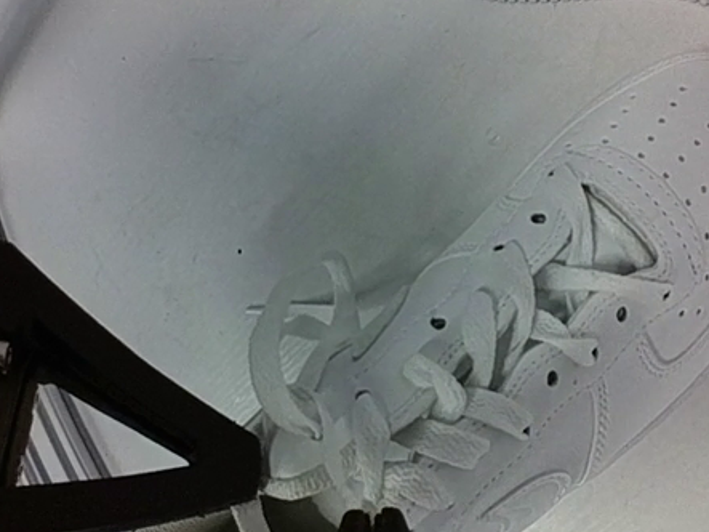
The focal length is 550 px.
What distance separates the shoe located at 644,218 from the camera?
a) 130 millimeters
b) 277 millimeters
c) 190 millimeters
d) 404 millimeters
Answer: a
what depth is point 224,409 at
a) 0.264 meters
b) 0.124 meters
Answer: a
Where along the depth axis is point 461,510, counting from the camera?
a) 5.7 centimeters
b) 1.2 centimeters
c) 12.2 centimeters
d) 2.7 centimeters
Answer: c
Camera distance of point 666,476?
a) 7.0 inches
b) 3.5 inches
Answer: a
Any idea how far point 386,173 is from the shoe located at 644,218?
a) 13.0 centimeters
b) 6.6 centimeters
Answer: a
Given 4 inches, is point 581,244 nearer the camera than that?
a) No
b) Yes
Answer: a
